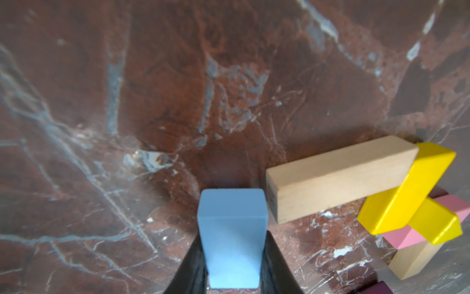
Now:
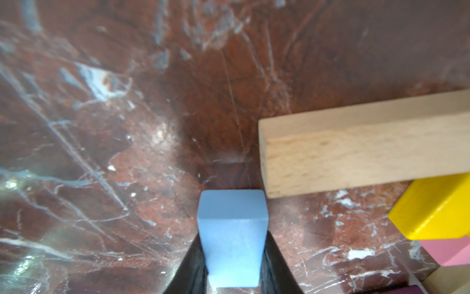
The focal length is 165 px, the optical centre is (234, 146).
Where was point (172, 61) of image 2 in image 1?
[209, 141]
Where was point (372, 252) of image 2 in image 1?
[350, 248]
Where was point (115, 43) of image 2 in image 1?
[169, 135]
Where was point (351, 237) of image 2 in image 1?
[334, 239]
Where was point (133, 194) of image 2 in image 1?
[164, 238]
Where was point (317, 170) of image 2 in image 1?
[310, 201]
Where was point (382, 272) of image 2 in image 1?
[359, 263]
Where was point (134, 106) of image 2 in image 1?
[176, 172]
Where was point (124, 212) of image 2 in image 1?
[154, 254]
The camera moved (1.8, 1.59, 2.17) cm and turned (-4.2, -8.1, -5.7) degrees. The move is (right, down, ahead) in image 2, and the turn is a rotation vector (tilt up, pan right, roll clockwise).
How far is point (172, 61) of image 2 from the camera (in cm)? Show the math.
Match in image 1: (209, 141)
Lens distortion: small, but non-square pixels can throw off triangulation
Depth ≈ 4.9 cm
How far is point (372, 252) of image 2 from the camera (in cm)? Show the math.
Match in image 1: (350, 248)
Lens distortion: small, but non-square pixels can throw off triangulation
Depth ≈ 11.8 cm
